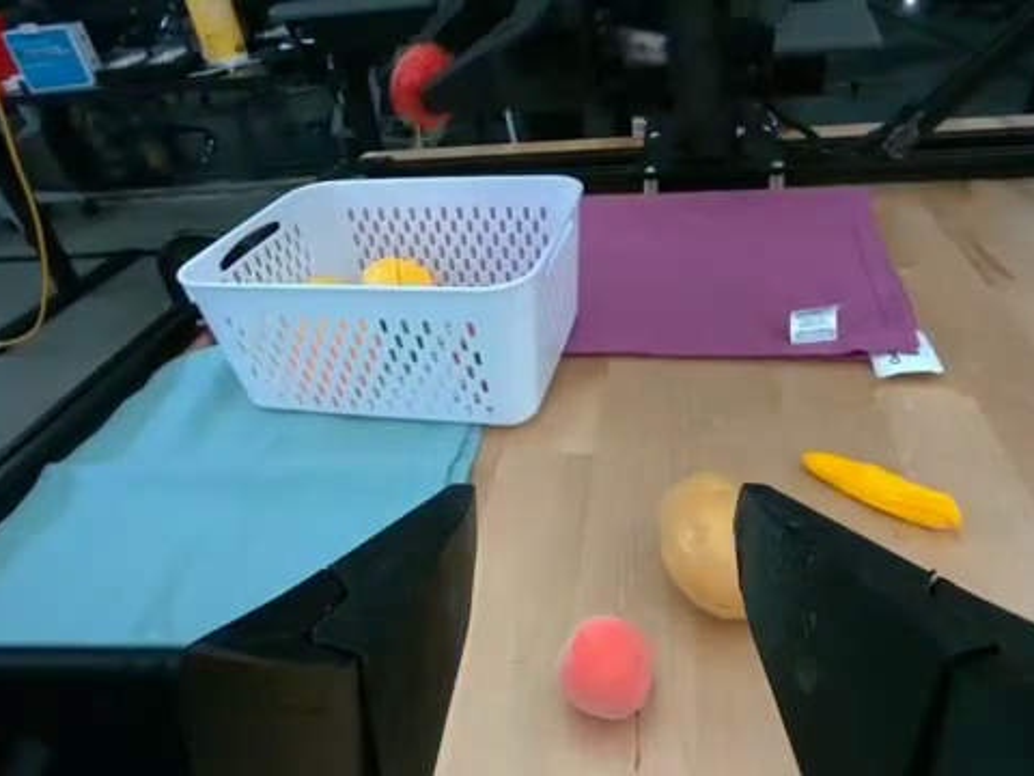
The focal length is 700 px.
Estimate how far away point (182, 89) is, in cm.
171.0
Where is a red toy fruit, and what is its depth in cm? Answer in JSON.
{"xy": [606, 664], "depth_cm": 21.7}
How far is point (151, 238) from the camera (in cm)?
293.3
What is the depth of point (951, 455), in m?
0.312
